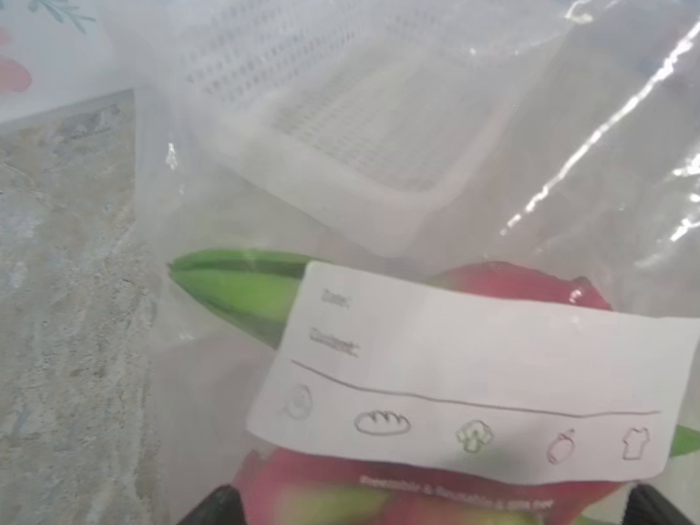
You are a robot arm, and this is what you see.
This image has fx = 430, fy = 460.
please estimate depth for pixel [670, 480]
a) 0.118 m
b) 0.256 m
b
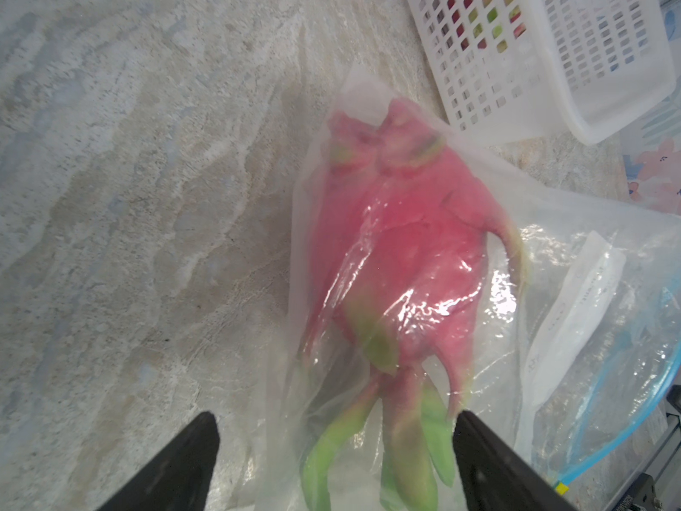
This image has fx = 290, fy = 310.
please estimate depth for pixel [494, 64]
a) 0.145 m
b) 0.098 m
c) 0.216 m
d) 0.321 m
c
